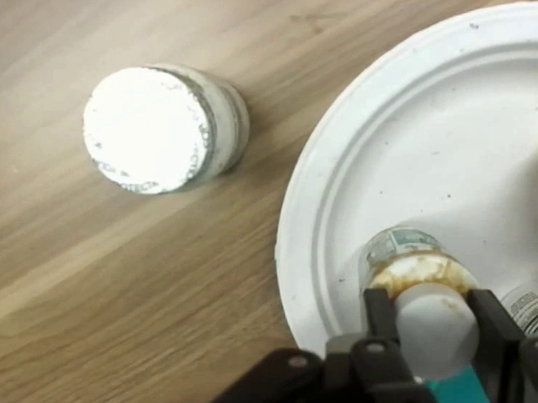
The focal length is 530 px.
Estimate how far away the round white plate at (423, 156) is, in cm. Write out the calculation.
Real size ≈ 13.1 cm
Opposite edges: (448, 19), (526, 281)
Apparent size = sqrt((526 - 448)^2 + (281 - 19)^2) = 273 px
Distance = focal length * real size / apparent size = 530 * 13.1 / 273 = 25.4 cm
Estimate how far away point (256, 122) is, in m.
0.247
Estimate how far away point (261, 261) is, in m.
0.264
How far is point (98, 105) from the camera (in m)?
0.164
